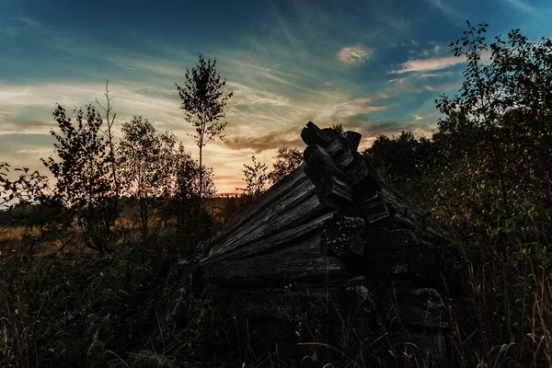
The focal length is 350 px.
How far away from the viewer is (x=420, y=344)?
9.78 feet

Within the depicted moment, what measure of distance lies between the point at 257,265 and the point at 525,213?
3.27 meters

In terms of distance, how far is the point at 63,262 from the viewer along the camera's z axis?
5.20m

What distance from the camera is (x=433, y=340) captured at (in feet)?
9.65

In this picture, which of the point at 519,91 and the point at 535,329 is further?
the point at 519,91

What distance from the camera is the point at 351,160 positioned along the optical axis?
4344 mm

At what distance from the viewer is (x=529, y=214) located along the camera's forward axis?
350cm

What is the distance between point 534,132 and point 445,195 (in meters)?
1.97

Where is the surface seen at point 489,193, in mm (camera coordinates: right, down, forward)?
(3305, 149, 5332)

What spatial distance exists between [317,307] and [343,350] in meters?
0.65

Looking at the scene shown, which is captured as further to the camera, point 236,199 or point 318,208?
point 236,199

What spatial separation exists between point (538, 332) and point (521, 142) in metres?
3.76

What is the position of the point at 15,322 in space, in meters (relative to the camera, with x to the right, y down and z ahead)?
(-2.43, 1.29, 3.21)

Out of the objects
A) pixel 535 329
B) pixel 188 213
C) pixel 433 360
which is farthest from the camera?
pixel 188 213

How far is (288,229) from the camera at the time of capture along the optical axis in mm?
4176

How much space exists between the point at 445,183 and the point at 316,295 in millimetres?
5960

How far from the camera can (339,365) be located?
2924mm

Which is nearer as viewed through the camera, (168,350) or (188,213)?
(168,350)

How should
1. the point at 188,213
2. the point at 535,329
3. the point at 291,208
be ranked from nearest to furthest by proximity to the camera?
the point at 535,329
the point at 291,208
the point at 188,213

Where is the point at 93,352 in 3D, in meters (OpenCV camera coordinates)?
(-1.68, 1.55, 3.18)

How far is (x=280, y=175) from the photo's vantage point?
14.9 meters

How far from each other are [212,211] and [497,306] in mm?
7692

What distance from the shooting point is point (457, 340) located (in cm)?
283
